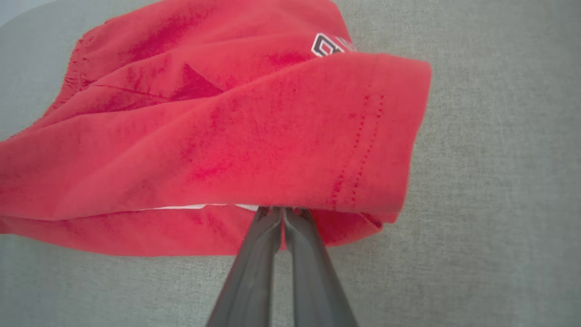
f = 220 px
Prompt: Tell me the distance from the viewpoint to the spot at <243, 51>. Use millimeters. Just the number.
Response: 114

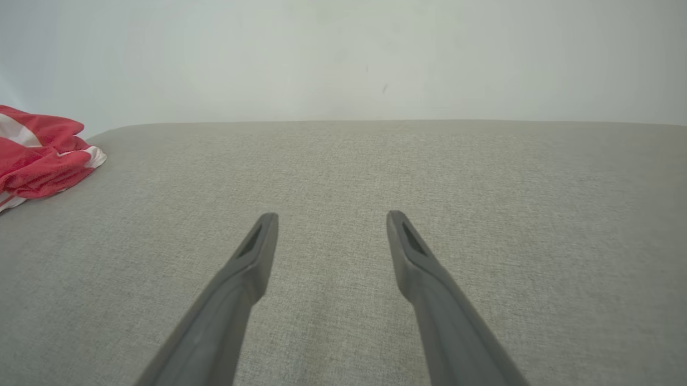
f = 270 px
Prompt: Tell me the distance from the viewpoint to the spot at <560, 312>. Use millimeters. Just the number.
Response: 150

